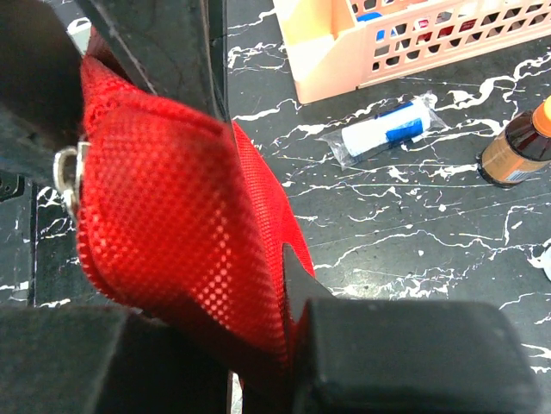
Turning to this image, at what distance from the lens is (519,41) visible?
1.155 feet

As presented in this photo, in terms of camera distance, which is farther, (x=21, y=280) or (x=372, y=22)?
(x=21, y=280)

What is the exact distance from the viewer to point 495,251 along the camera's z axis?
0.303 meters

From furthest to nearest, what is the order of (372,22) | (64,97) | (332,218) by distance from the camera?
(332,218) → (372,22) → (64,97)

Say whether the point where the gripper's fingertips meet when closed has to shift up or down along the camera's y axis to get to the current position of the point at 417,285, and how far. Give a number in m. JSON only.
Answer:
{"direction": "down", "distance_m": 0.051}

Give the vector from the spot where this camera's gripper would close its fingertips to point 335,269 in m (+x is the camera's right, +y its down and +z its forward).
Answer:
(0.065, 0.040, 0.175)

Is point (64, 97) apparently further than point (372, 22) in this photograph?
No

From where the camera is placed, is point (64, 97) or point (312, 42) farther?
point (312, 42)

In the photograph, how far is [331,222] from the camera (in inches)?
13.28

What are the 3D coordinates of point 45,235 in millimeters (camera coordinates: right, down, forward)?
(-272, 30, 395)

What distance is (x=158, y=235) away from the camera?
48mm

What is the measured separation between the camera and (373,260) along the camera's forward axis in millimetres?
320

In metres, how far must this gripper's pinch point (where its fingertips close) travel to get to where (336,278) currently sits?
0.190

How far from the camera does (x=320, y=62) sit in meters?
0.320

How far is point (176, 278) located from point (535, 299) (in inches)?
13.43

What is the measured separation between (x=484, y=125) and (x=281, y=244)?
31.3 cm

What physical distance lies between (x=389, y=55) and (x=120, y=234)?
353 mm

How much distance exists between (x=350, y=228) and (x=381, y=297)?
0.069m

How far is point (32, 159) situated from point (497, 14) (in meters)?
0.401

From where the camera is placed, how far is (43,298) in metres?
0.373

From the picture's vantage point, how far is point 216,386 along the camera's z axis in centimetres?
6.6

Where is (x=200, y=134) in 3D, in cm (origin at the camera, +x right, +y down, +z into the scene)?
(-1.0, -1.0, 4.5)

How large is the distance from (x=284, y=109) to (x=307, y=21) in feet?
0.325

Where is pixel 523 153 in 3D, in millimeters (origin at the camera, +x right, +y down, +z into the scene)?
(193, -44, 261)

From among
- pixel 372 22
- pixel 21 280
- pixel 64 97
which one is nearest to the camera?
pixel 64 97

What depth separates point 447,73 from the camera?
0.359m

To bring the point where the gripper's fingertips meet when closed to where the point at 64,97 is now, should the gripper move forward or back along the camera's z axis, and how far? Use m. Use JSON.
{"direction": "back", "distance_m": 0.079}
